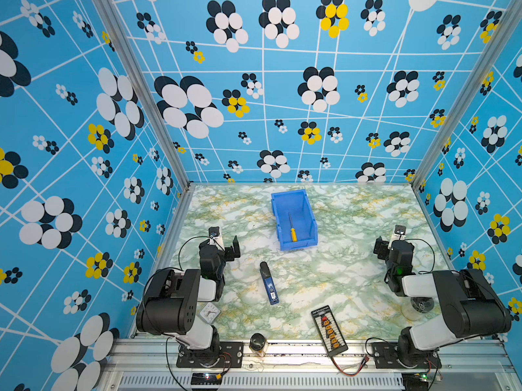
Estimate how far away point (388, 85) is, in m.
0.892
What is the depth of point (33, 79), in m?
0.519
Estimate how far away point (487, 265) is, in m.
0.831
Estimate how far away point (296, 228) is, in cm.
104.3
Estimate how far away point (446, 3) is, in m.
0.706
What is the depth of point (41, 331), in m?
0.545
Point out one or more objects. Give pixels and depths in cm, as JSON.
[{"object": "aluminium corner frame post", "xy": [106, 8], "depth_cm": 69.0}, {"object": "right aluminium corner post", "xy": [517, 9], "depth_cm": 68.7}, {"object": "small dark glass jar", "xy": [258, 342], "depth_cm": 67.8}]
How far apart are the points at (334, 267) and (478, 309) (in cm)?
52.1
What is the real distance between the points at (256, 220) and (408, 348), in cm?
71.4
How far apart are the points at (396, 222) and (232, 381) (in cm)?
87.2
